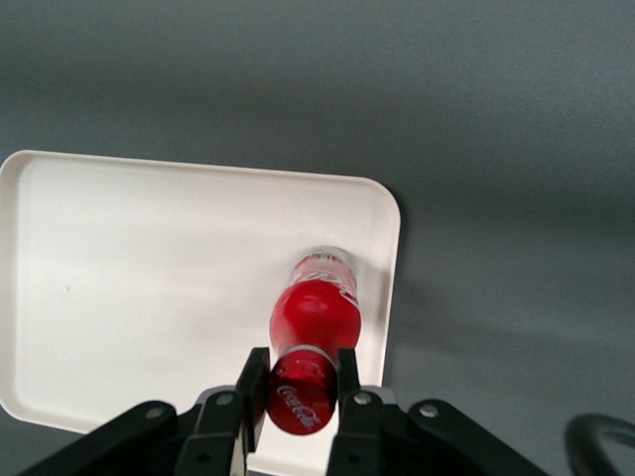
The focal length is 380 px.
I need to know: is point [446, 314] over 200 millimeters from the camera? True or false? true
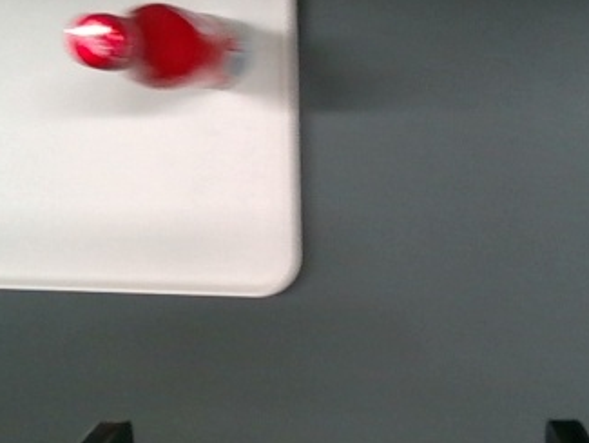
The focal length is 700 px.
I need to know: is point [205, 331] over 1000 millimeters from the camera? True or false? false
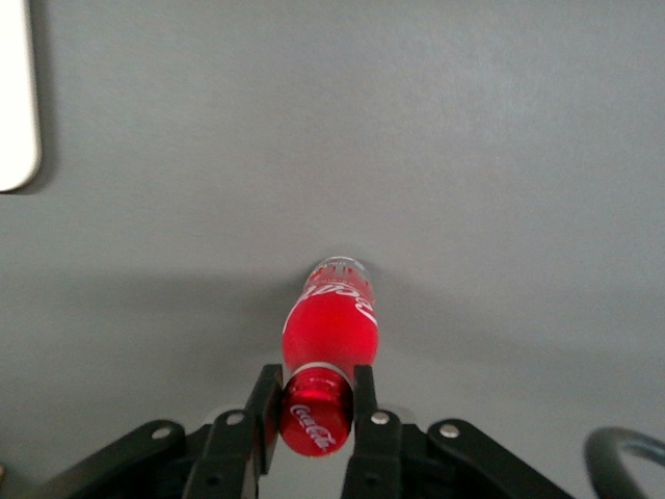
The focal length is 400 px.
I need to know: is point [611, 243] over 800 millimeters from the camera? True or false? false
